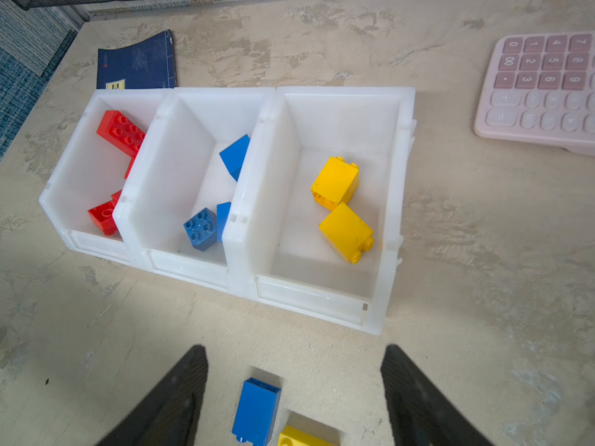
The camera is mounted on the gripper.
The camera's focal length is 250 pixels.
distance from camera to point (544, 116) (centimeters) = 23
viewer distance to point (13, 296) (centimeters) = 34
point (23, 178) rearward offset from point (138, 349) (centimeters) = 14
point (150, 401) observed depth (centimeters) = 7
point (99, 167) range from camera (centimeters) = 31
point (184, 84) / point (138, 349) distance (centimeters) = 36
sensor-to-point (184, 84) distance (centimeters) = 39
